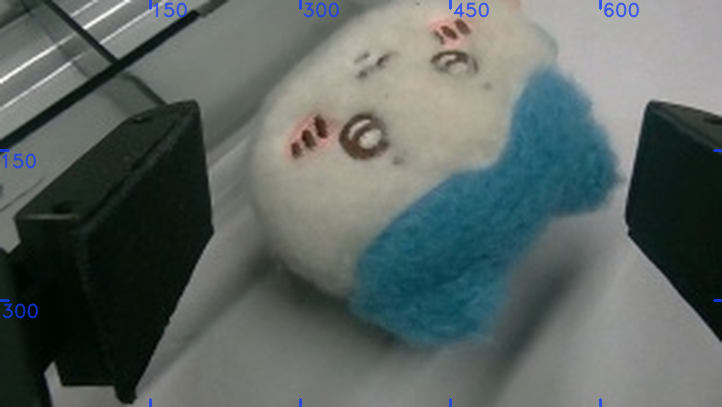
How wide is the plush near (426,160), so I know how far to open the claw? 61 millimeters
